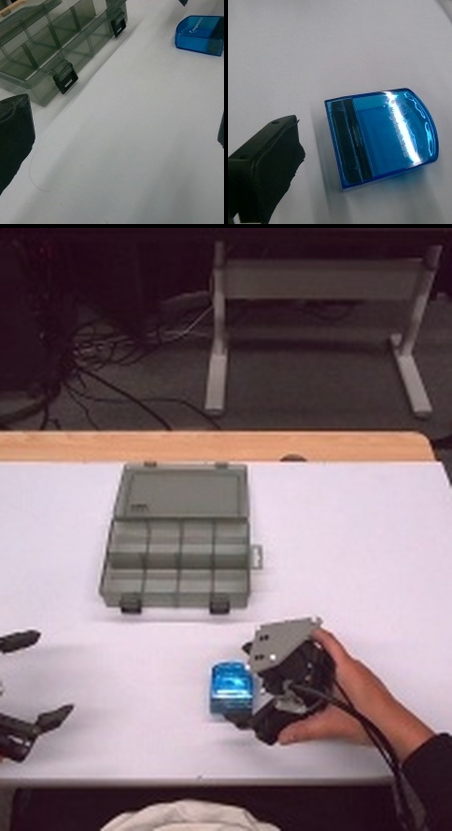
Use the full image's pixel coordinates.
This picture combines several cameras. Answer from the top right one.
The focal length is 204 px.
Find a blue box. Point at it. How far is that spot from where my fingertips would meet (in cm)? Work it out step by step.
Where the fingertips would meet: pixel (380, 123), depth ≈ 11.2 cm
Blue box: pixel (381, 135), depth ≈ 11.0 cm
Forward = object depth − fingertip depth = 11.0 − 11.2 = -0.2 cm
Right of the fingertips ≈ 0.1 cm
Down from the fingertips ≈ 0.6 cm
Straight-line distance = √(forward² + right² + down²) = √((-0.2)² + 0.1² + 0.6²) = 0.6 cm
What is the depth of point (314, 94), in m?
0.142
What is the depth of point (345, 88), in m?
0.146
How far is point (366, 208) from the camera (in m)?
0.113
